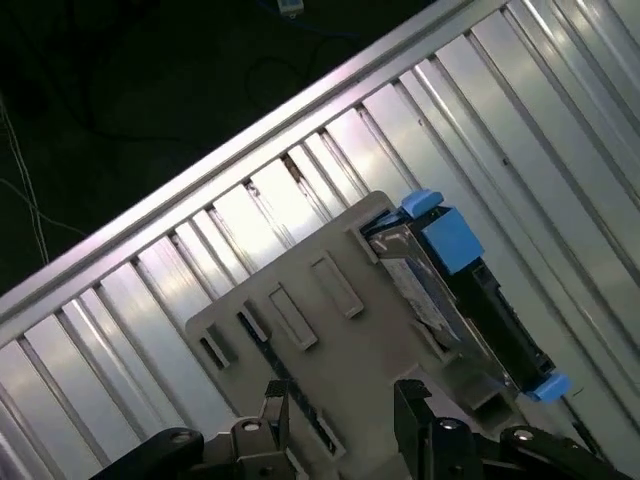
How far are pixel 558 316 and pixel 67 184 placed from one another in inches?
51.16

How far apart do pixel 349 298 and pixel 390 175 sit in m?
0.115

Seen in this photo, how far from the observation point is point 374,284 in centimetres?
33.9

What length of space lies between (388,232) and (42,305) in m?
0.308

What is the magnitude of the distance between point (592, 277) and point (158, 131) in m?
1.166

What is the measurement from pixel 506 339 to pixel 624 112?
29.9 cm

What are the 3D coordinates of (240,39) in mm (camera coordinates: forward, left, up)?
(1193, 233, 620)

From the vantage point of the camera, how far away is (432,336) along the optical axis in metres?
0.304

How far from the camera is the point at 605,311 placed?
13.90 inches

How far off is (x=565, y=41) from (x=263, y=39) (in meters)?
1.020

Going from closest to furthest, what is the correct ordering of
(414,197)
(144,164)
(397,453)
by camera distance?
(414,197) < (397,453) < (144,164)

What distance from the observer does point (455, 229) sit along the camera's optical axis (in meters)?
0.191

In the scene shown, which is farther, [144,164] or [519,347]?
[144,164]

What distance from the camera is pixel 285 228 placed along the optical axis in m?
0.351

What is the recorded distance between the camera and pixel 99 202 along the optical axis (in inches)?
46.59

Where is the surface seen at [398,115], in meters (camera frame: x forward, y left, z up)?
(0.355, -0.073, 0.115)

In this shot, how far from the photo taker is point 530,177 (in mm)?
355

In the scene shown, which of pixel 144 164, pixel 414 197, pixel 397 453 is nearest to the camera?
pixel 414 197

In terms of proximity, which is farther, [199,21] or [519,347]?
[199,21]

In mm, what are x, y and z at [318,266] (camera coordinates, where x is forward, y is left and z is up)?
(333, -1, -19)

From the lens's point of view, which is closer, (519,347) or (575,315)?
(519,347)

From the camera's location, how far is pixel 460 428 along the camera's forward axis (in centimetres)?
10.8

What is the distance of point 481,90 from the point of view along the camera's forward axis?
1.167ft
